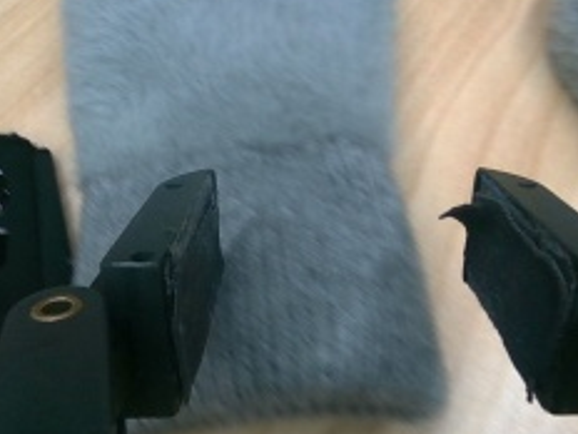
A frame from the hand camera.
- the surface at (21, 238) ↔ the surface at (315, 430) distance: 9.0 centimetres
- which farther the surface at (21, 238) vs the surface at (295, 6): the surface at (295, 6)
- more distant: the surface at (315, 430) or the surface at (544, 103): the surface at (544, 103)
